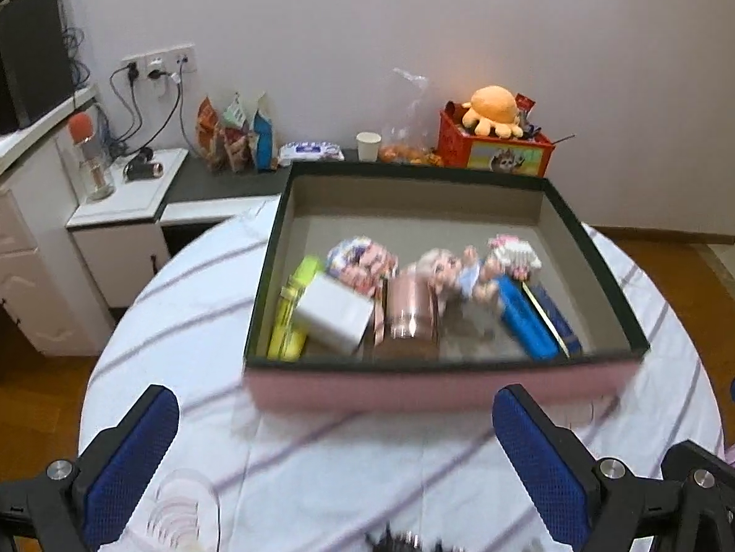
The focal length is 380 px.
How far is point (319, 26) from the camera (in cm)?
93.2
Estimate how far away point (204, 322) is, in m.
0.293
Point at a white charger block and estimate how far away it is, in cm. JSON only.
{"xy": [332, 313], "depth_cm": 26.1}
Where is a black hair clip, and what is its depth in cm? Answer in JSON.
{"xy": [401, 551], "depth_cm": 16.6}
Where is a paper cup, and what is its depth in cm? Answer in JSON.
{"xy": [370, 143], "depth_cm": 108.8}
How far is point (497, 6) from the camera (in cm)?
87.3
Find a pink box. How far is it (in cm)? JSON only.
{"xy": [415, 210], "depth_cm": 39.7}
